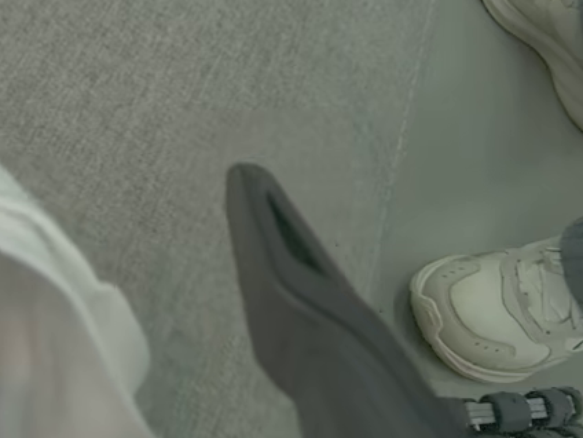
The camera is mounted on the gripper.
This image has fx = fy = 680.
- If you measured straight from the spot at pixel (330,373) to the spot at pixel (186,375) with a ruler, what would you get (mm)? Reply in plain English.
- The Euclidean distance from the spot at pixel (330,373) to the spot at pixel (186,375) measures 70 mm.
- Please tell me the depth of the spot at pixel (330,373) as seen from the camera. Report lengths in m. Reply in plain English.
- The camera is separated from the spot at pixel (330,373) by 0.077 m.
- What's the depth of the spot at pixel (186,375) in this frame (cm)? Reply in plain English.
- From where the picture was taken, the spot at pixel (186,375) is about 14.0 cm away.
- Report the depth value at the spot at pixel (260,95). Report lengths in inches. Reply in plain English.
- The spot at pixel (260,95) lies at roughly 6.9 in from the camera.
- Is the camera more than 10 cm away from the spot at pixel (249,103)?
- yes
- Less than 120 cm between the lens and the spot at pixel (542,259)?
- yes
